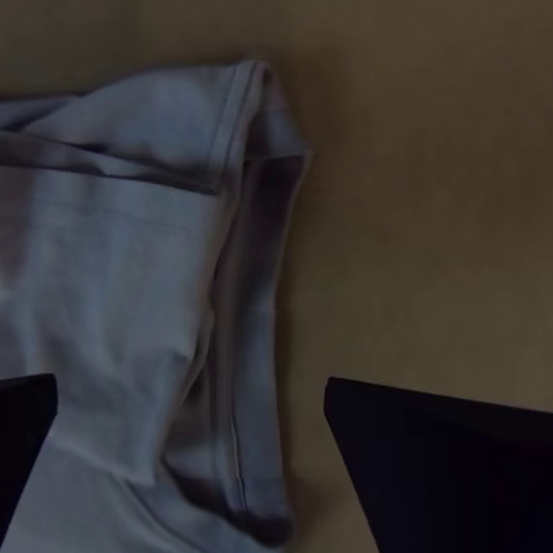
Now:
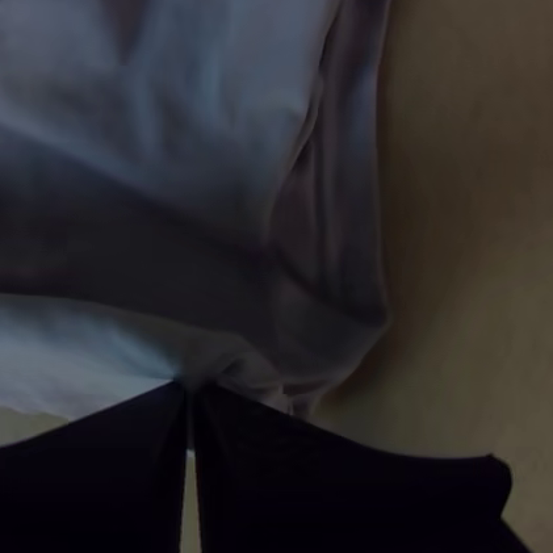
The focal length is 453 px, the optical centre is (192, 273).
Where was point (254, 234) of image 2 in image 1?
[147, 471]
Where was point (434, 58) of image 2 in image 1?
[342, 261]
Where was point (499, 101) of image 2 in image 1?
[416, 296]
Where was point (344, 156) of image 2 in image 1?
[240, 384]
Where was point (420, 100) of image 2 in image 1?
[326, 312]
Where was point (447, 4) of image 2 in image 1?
[360, 192]
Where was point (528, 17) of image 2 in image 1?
[454, 187]
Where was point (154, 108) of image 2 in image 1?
[39, 350]
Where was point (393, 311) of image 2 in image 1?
[298, 519]
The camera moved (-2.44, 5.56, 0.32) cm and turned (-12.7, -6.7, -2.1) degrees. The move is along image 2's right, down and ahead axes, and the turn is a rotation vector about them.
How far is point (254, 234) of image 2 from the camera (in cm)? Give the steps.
Same point in image 1: (147, 471)
Lens distortion: too large to triangulate
Depth ≈ 18.0 cm
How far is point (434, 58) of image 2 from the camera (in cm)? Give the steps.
Same point in image 1: (342, 261)
Lens distortion: too large to triangulate
Depth ≈ 16.6 cm
